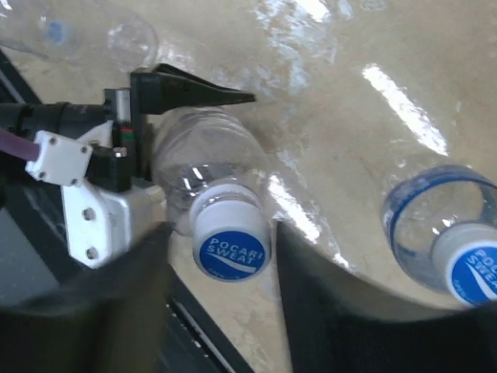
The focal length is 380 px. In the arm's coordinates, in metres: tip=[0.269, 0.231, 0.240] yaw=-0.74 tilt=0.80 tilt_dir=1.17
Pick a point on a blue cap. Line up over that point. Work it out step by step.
Blue cap: pixel (232, 245)
Spot straight below the gripper: (221, 226)
Error right in the picture ≈ 0.008 m
Error up in the picture ≈ -0.004 m
Picture right, in the arm's axes = (cos(yaw), sin(yaw)) = (cos(-0.74), sin(-0.74)) = (0.738, -0.674)
Picture up, in the arm's axes = (-sin(yaw), cos(yaw)) = (0.674, 0.738)
Move = error right × picture right + error up × picture up = 0.008 × (0.738, -0.674) + (-0.004) × (0.674, 0.738) = (0.003, -0.008) m
Goal = tip + move = (0.269, 0.231) + (0.003, -0.008) = (0.272, 0.223) m
Distance to move = √(0.003² + (-0.008)²) = 0.009 m
Lined up before the move (within 0.02 m)? 0.009 < 0.02, so yes
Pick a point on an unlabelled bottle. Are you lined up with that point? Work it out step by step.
Unlabelled bottle: pixel (199, 151)
Spot straight below the gripper: (221, 226)
Error right in the picture ≈ -0.024 m
Error up in the picture ≈ 0.027 m
Picture right, in the arm's axes = (cos(yaw), sin(yaw)) = (cos(-0.74), sin(-0.74)) = (0.738, -0.674)
Picture up, in the arm's axes = (-sin(yaw), cos(yaw)) = (0.674, 0.738)
Move = error right × picture right + error up × picture up = -0.024 × (0.738, -0.674) + 0.027 × (0.674, 0.738) = (0.000, 0.036) m
Goal = tip + move = (0.269, 0.231) + (0.000, 0.036) = (0.269, 0.267) m
Distance to move = √(0.000² + 0.036²) = 0.036 m
Lined up (within 0.02 m)? 0.036 ≥ 0.02, so no
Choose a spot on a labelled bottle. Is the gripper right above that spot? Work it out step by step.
Labelled bottle: pixel (433, 223)
Spot straight below the gripper: (221, 226)
Error right in the picture ≈ 0.087 m
Error up in the picture ≈ -0.007 m
Picture right, in the arm's axes = (cos(yaw), sin(yaw)) = (cos(-0.74), sin(-0.74)) = (0.738, -0.674)
Picture up, in the arm's axes = (-sin(yaw), cos(yaw)) = (0.674, 0.738)
Move = error right × picture right + error up × picture up = 0.087 × (0.738, -0.674) + (-0.007) × (0.674, 0.738) = (0.059, -0.064) m
Goal = tip + move = (0.269, 0.231) + (0.059, -0.064) = (0.328, 0.167) m
Distance to move = √(0.059² + (-0.064)²) = 0.087 m
Lined up (within 0.02 m)? 0.087 ≥ 0.02, so no
